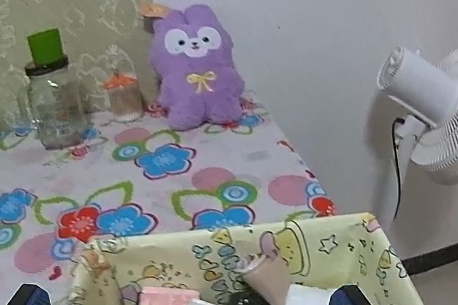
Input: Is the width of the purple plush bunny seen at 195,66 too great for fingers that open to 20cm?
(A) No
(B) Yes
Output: A
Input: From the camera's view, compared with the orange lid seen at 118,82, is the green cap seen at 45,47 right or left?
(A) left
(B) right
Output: A
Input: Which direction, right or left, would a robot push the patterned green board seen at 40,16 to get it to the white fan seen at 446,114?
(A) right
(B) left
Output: A
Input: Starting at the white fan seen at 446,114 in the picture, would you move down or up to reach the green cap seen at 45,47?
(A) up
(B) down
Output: A
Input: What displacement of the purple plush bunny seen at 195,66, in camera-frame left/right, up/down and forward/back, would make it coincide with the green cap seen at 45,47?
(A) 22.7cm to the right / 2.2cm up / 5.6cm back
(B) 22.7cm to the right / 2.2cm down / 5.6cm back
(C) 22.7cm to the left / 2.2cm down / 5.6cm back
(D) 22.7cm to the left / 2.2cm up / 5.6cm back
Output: D
